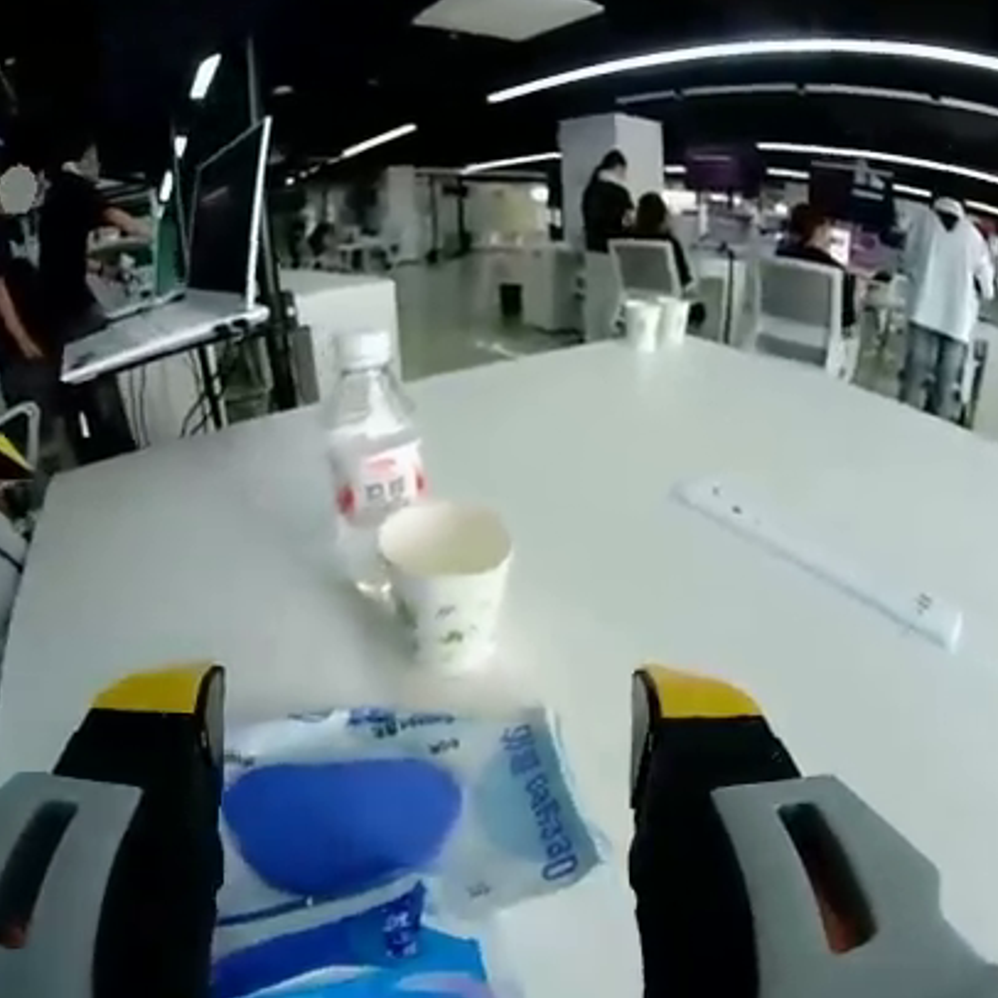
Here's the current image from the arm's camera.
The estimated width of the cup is 2.5 inches.
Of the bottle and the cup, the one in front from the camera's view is the cup.
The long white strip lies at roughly 12.6 inches from the camera.
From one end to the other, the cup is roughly 3.8 inches.
